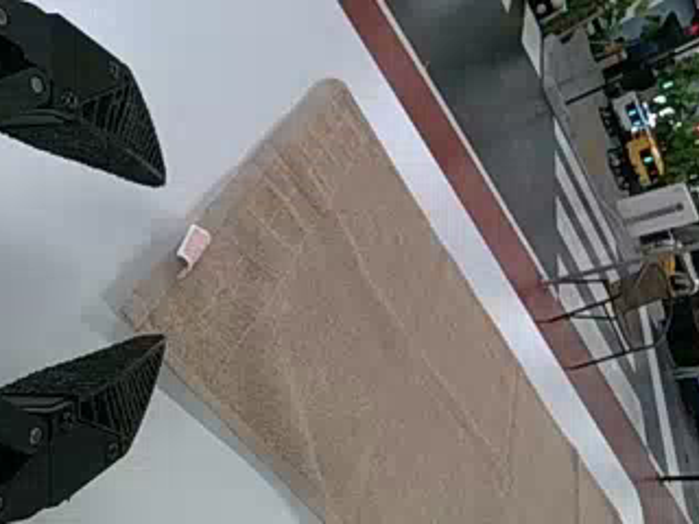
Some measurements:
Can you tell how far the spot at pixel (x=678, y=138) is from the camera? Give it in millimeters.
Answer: 8787
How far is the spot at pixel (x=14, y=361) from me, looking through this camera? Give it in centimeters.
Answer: 20.8
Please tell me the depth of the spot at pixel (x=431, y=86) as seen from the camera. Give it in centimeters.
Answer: 305.2
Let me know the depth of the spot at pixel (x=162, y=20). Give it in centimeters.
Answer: 32.9
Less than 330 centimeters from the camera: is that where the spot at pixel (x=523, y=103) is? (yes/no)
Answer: No
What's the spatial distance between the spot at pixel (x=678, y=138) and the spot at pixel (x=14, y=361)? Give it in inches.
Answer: 426.2
